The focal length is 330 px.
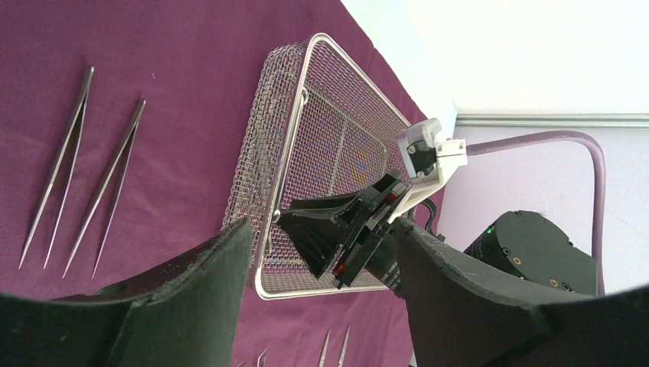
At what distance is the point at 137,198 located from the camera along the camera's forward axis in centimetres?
25.0

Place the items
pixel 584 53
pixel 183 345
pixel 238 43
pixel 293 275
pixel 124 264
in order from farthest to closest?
pixel 584 53, pixel 293 275, pixel 238 43, pixel 124 264, pixel 183 345

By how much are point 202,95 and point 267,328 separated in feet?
0.895

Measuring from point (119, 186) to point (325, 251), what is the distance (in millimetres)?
170

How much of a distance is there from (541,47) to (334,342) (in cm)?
65.2

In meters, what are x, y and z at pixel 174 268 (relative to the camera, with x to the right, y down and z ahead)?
(-0.040, 0.022, 0.087)

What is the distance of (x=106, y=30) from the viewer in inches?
8.66

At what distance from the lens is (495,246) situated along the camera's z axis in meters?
0.196

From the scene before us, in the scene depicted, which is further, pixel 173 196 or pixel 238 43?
pixel 238 43

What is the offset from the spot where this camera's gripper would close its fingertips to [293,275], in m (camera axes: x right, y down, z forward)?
(-0.037, 0.090, 0.239)

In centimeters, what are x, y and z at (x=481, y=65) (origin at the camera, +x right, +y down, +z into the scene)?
(33.9, -26.1, 71.2)

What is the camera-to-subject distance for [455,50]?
0.681 m

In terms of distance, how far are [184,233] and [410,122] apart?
1.677 feet

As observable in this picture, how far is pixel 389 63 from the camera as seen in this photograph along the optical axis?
22.16 inches

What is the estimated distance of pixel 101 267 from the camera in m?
0.236

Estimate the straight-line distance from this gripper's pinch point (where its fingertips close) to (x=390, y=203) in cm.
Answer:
11.2

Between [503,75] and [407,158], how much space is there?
0.642m

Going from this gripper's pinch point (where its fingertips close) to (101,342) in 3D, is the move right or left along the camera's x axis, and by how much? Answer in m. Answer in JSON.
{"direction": "left", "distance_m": 0.035}

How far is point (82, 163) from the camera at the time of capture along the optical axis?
0.218 metres

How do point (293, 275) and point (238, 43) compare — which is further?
point (293, 275)

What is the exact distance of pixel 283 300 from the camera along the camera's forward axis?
0.409 meters

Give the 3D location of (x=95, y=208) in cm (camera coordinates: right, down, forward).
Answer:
(-16.1, 1.7, 22.8)

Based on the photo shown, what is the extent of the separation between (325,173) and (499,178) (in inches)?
26.13

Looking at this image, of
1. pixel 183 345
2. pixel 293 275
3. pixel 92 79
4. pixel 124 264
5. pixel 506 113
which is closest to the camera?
pixel 183 345

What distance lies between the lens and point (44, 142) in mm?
201

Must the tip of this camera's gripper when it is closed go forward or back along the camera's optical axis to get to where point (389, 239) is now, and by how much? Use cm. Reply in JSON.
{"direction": "forward", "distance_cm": 10.9}

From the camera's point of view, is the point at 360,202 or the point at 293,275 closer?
the point at 360,202
